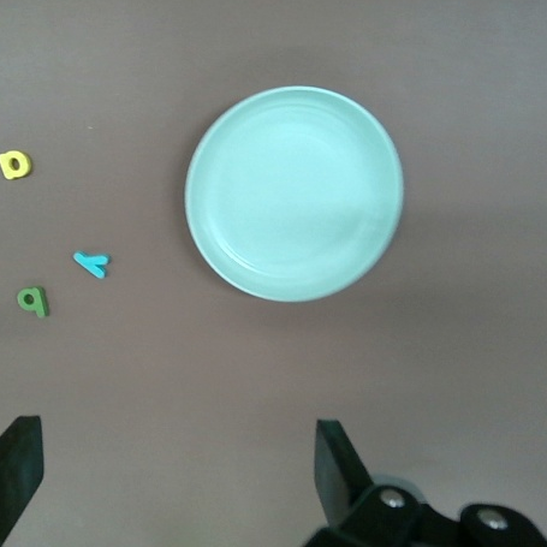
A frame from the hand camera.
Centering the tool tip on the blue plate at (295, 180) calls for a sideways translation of 9.1 cm to the right.
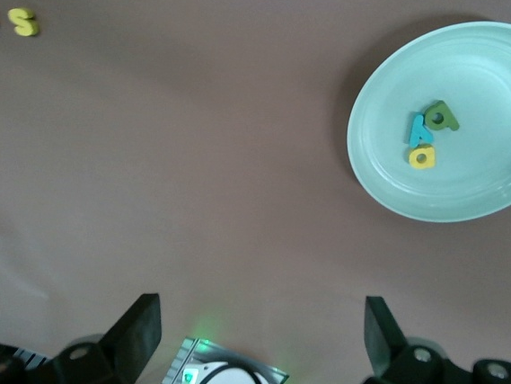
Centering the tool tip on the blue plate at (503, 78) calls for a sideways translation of 20.3 cm to the right.
